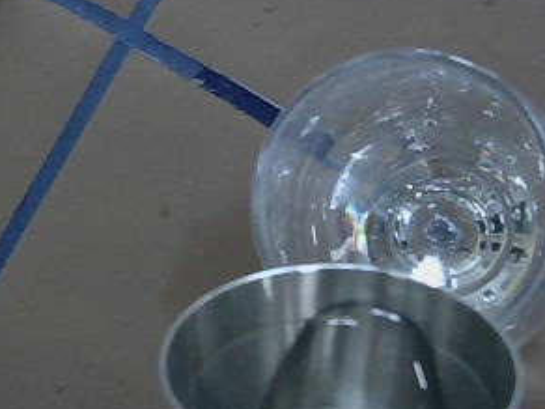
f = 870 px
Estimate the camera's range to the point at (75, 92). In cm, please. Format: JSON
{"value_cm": 42.0}
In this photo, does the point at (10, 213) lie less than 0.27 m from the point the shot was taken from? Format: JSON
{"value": false}
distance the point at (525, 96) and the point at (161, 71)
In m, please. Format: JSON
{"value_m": 0.166}
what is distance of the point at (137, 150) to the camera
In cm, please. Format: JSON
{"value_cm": 40.8}
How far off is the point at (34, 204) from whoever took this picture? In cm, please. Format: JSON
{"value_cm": 42.1}
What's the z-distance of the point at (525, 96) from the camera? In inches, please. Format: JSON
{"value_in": 14.3}
